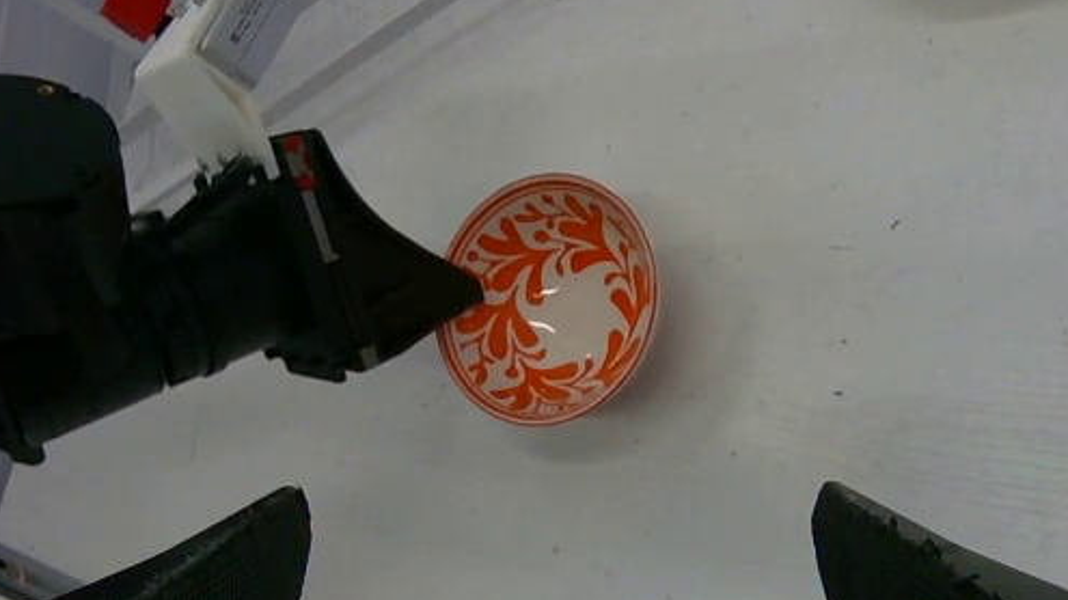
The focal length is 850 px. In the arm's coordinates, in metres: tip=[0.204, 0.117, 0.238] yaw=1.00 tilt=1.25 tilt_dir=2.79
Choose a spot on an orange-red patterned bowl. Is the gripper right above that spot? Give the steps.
Orange-red patterned bowl: at (559, 251)
Where the gripper would land: (889, 576)
Offset right in the picture: about -0.125 m
Offset up in the picture: about 0.156 m
Picture right, in the arm's axes = (cos(yaw), sin(yaw)) = (cos(1.00), sin(1.00)) = (0.540, 0.841)
Picture up, in the arm's axes = (-sin(yaw), cos(yaw)) = (-0.841, 0.540)
Move = offset right * picture right + offset up * picture up = -0.125 * (0.540, 0.841) + 0.156 * (-0.841, 0.540) = (-0.199, -0.021) m
Target = tip + move = (0.204, 0.117) + (-0.199, -0.021) = (0.005, 0.096) m
Distance to move = sqrt((-0.199)^2 + (-0.021)^2) = 0.200 m
Lined up (within 0.02 m)? 0.200 >= 0.02, so no
